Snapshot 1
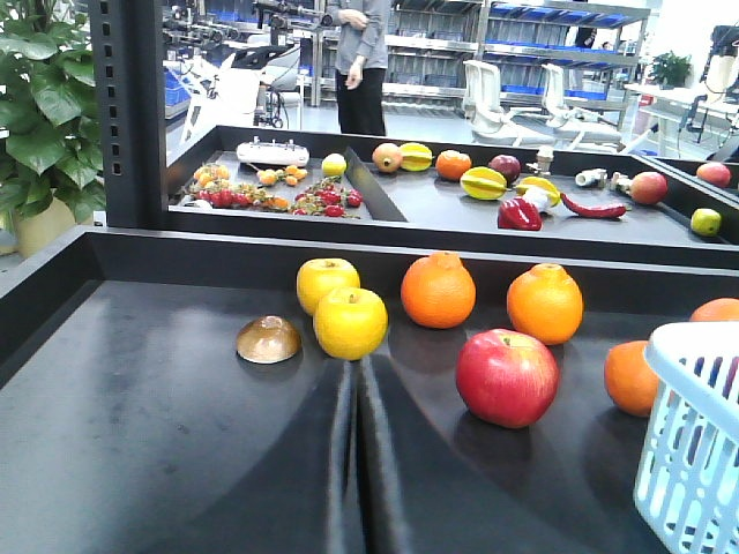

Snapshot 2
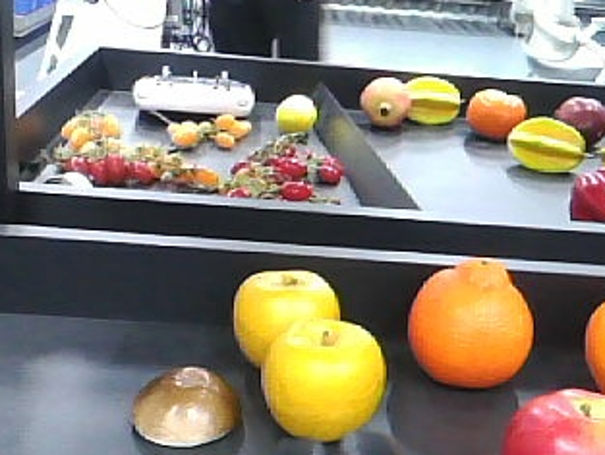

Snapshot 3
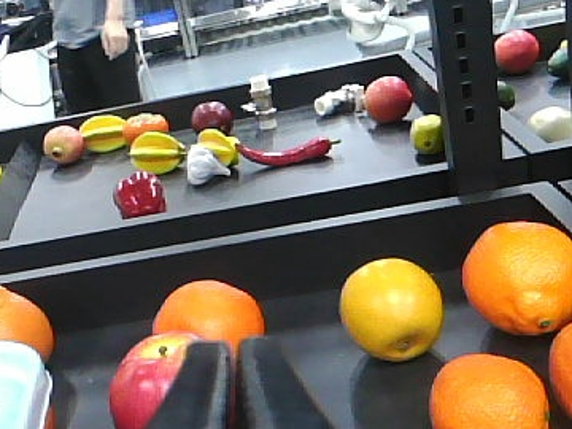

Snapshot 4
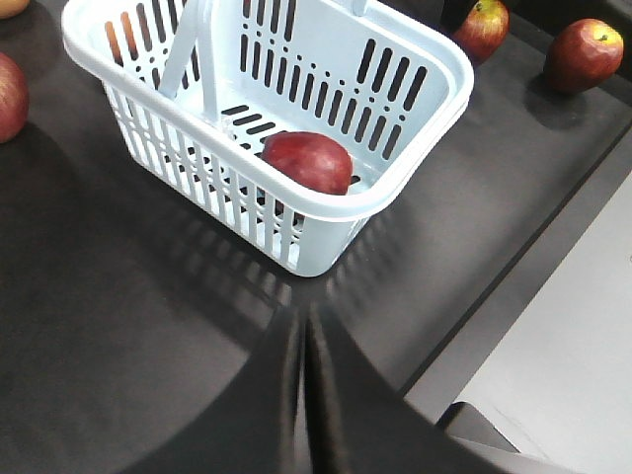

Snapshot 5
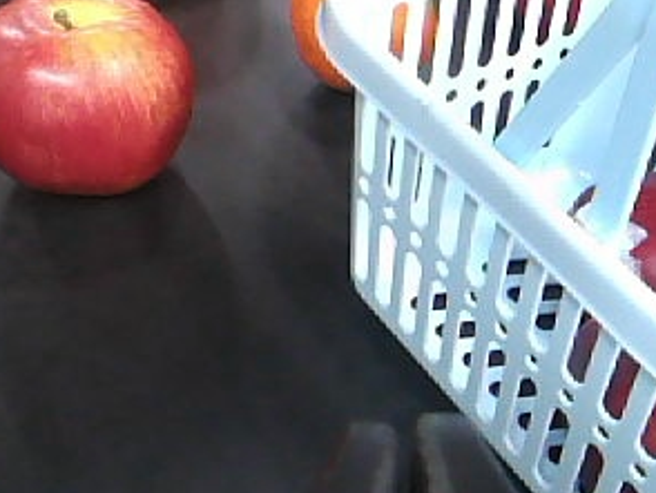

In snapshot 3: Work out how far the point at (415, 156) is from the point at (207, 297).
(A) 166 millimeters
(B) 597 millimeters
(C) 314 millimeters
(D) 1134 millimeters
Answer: B
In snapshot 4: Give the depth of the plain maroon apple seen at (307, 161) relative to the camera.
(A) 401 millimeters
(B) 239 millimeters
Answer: A
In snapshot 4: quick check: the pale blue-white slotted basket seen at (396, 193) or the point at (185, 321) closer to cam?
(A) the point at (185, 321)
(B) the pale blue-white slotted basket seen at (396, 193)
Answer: B
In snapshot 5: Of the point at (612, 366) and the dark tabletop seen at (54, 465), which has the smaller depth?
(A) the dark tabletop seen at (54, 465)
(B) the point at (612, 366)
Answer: B
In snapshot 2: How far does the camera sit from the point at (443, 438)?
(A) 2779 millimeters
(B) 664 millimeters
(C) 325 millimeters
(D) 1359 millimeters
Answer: B
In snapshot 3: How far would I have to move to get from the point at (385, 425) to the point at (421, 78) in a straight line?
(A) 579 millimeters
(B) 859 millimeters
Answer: B
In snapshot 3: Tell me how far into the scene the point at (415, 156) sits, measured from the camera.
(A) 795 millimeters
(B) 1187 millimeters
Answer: B
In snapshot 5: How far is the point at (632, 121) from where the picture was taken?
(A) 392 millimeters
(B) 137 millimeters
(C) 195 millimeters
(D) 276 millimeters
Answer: D
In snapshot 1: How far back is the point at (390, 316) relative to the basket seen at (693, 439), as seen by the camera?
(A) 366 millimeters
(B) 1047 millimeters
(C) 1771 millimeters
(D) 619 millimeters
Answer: A
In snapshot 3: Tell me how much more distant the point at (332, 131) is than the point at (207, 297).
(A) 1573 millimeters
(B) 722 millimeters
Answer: B
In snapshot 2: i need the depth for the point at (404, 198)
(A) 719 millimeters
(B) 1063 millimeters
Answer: B
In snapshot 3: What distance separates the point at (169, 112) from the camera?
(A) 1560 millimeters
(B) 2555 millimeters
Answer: A
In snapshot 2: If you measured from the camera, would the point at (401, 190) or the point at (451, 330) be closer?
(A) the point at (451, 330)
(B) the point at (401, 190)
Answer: A
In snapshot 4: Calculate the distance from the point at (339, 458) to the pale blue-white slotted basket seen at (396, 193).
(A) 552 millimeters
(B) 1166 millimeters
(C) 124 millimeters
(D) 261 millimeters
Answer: D
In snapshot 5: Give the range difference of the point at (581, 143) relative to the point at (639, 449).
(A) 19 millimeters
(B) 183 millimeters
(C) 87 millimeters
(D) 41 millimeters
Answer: B
